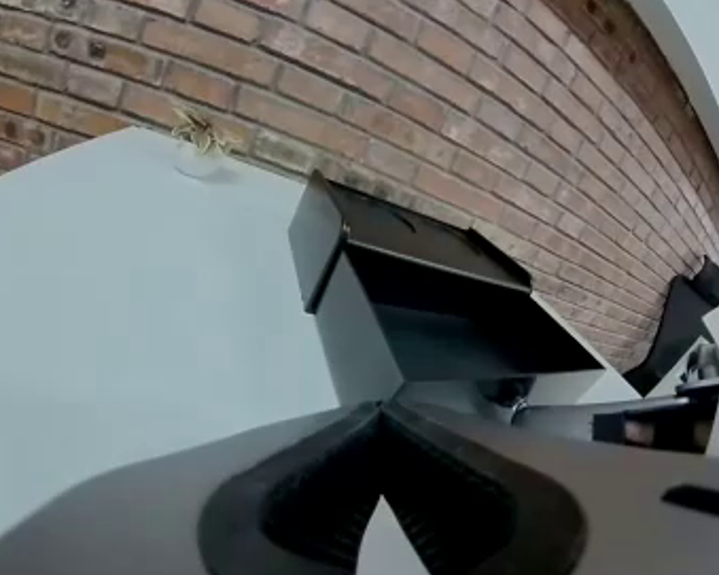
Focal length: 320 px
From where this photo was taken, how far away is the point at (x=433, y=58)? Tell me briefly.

Estimated at 45.9 cm.

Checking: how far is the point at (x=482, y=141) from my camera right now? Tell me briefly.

Looks like 56.4 cm.

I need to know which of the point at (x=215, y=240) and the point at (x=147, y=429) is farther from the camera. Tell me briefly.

The point at (x=215, y=240) is the more distant one.

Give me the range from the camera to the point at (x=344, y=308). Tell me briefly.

The depth is 20.3 cm.

